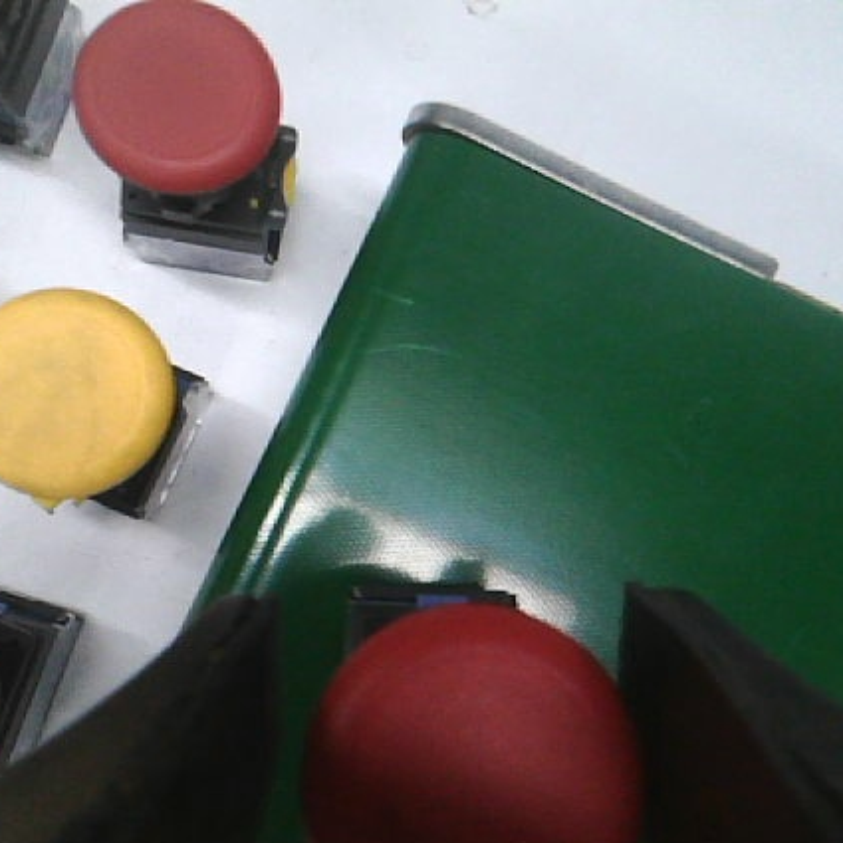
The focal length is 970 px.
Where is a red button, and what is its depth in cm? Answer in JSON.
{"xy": [175, 88], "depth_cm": 18.4}
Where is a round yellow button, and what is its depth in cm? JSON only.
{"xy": [64, 395], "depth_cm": 17.5}
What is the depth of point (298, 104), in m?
0.26
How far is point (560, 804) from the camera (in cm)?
10.3
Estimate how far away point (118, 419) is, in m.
0.18
